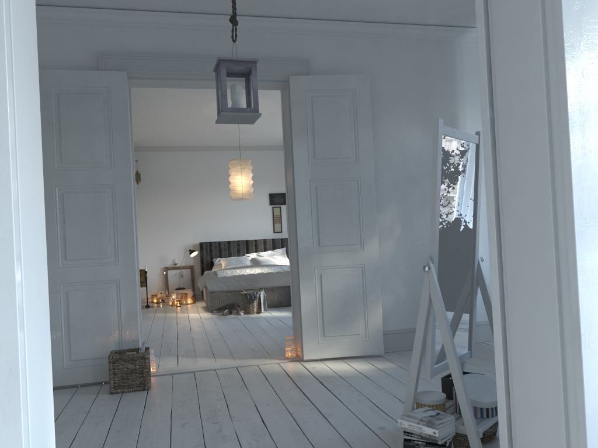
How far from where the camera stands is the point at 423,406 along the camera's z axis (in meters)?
2.34

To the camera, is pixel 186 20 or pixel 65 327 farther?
pixel 186 20

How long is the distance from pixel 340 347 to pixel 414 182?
1.57 meters

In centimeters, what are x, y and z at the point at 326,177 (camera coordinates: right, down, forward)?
(23, -46, 425)

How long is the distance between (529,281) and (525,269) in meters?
0.04

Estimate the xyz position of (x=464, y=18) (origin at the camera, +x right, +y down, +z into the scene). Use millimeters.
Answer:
(1409, -1833, 4407)

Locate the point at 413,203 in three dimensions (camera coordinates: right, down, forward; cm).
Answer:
(100, -26, 455)

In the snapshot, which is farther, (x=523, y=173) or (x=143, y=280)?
(x=143, y=280)

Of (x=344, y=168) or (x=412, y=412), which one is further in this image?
(x=344, y=168)

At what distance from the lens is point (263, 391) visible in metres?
3.45

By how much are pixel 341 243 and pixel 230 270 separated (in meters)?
3.73

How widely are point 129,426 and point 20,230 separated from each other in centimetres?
217

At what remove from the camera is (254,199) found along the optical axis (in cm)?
987

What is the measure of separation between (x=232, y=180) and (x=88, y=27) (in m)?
3.16

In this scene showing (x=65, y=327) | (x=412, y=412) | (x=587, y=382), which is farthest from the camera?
(x=65, y=327)

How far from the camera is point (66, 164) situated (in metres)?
3.83

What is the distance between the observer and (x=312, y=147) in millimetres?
4257

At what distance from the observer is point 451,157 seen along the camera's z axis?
7.72 feet

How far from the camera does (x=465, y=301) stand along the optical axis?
8.36 ft

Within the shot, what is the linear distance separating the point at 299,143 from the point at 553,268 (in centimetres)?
306

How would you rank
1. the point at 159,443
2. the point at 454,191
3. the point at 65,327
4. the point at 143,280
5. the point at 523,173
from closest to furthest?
the point at 523,173 → the point at 454,191 → the point at 159,443 → the point at 65,327 → the point at 143,280

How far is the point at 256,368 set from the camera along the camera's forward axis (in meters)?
4.10

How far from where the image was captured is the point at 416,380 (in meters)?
2.30
